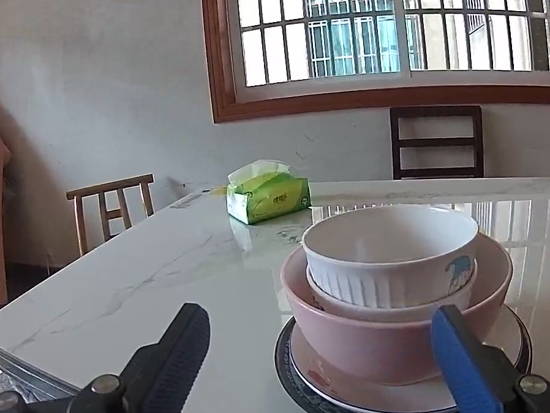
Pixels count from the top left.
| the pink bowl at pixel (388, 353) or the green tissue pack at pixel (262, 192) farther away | The green tissue pack |
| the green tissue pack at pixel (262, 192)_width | 15.1 centimeters |
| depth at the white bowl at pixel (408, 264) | 18.5 centimeters |
